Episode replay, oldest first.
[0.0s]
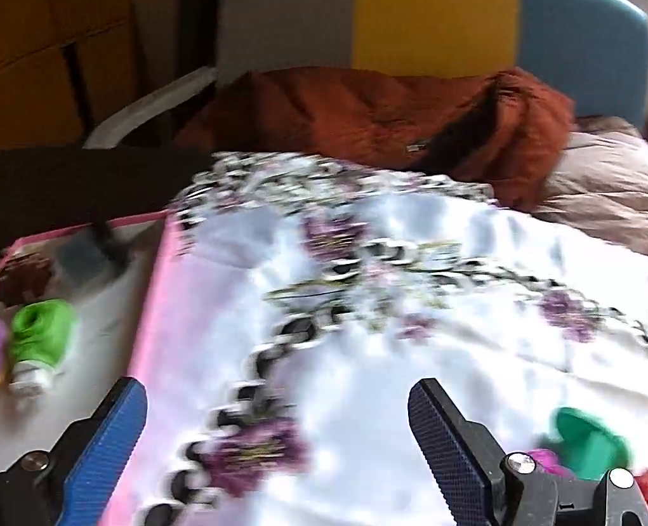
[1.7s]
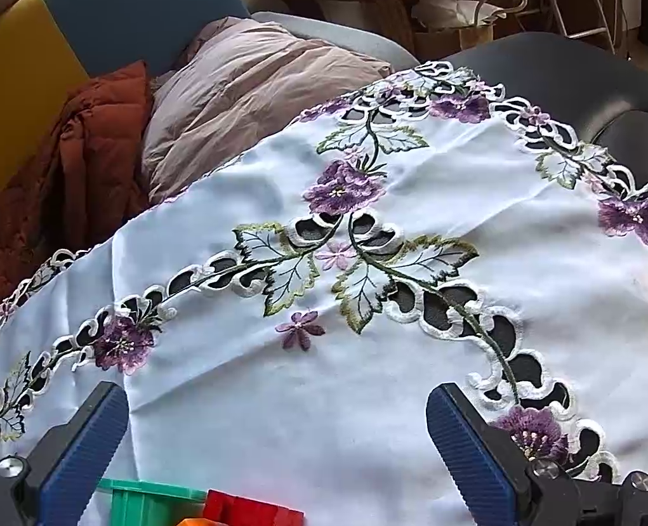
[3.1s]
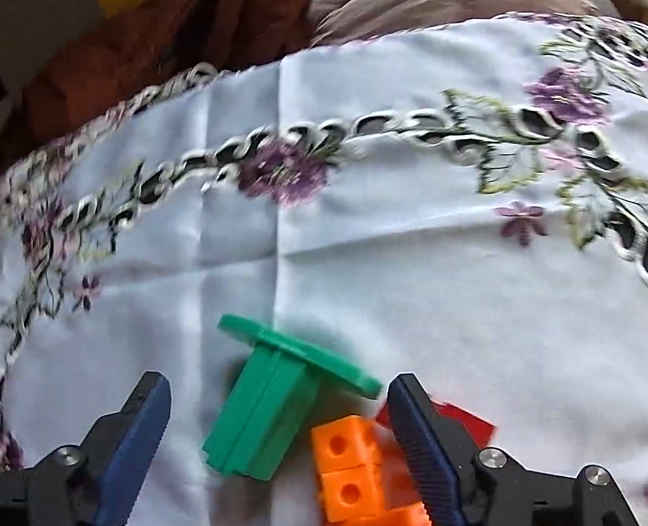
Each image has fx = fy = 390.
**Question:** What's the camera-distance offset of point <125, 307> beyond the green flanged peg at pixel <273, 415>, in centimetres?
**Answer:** 7.8 cm

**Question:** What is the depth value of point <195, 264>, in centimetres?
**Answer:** 21.5 cm

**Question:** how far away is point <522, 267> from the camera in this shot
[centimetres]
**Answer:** 17.2 cm

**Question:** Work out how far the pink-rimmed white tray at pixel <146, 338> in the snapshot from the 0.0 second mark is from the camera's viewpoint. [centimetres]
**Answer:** 22.4 cm

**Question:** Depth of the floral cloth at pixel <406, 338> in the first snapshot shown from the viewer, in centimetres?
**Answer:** 27.1 cm

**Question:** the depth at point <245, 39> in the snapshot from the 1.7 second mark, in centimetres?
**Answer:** 51.3 cm

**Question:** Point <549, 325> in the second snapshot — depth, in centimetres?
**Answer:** 19.1 cm

